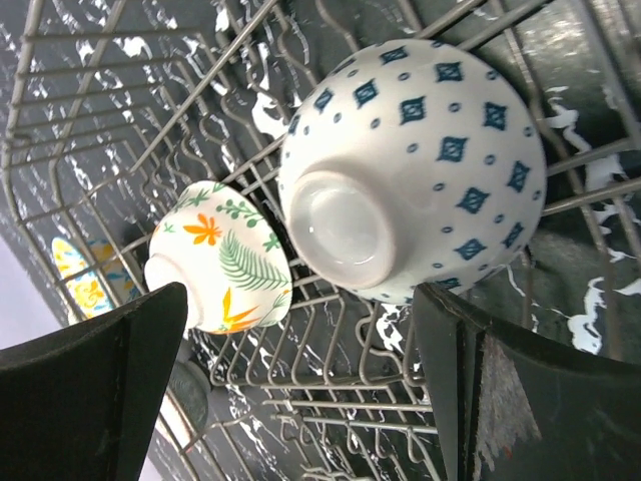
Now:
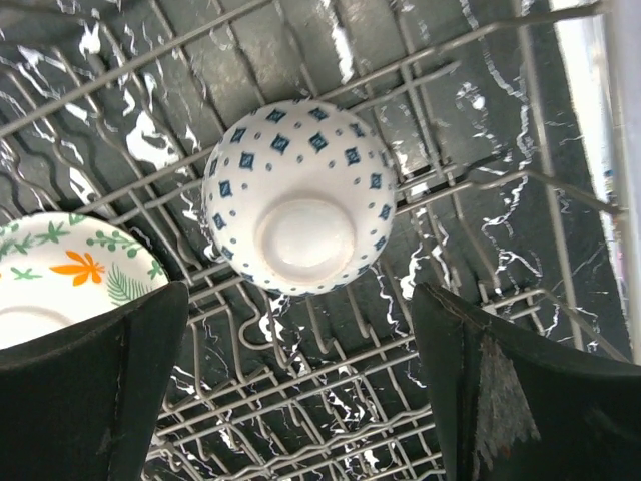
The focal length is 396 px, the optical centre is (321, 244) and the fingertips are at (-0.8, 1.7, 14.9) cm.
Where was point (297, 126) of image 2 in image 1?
[351, 75]
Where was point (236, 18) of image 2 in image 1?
out of view
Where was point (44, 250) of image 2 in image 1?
[187, 211]
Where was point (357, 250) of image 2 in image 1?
[412, 251]
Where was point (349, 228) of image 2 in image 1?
[385, 217]
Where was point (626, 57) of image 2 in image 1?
out of view
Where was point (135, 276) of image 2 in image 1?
[249, 245]
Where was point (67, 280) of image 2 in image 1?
[191, 238]
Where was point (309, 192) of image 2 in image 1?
[337, 162]
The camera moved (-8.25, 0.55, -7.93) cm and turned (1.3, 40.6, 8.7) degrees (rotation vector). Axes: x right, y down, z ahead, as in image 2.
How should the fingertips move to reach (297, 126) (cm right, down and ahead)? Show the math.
Match in image 1: (351, 75)
Lens distortion: small
With the camera's turn undone = (351, 75) rotated by (-1.3, -40.6, -8.7) degrees = (-4, 65)
Parallax in x = -4 − 297 = -301 px
Pixels from centre = -4 − 321 = -325 px
Depth = (focal length × move right − pixels from centre × move ahead) ÷ parallax = (396 × (-8.25) − (-325) × (-7.93)) ÷ (-301) = (-3267 − 2577.25) ÷ (-301) = -5844.25 ÷ (-301) = 19.4 cm
Right of the camera = (x − centre x) × depth ÷ focal length = (297 − 321) × 19.4 ÷ 396 = -1.2 cm
Down from the camera = (y − centre y) × depth ÷ focal length = (126 − 244) × 19.4 ÷ 396 = -5.8 cm
From the fingertips = (right, down, depth) − fingertips = (-1.2, -5.8, 19.4) − (-0.8, 1.7, 14.9) = (-0.4, -7.5, 4.5) cm
Would the fingertips close on that exact spot? no
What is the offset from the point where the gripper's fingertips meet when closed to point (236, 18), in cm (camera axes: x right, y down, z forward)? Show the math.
Match in image 1: out of view, so can't triangulate
Depth by eye ≈ 20.7 cm
Right of the camera = (x − centre x) × depth ÷ focal length = (236 − 321) × 20.7 ÷ 396 = -4.4 cm
Down from the camera = (y − centre y) × depth ÷ focal length = (18 − 244) × 20.7 ÷ 396 = -11.8 cm
From the fingertips = (right, down, depth) − fingertips = (-4.4, -11.8, 20.7) − (-0.8, 1.7, 14.9) = (-3.6, -13.5, 5.8) cm
Would the fingertips close on that exact spot? no
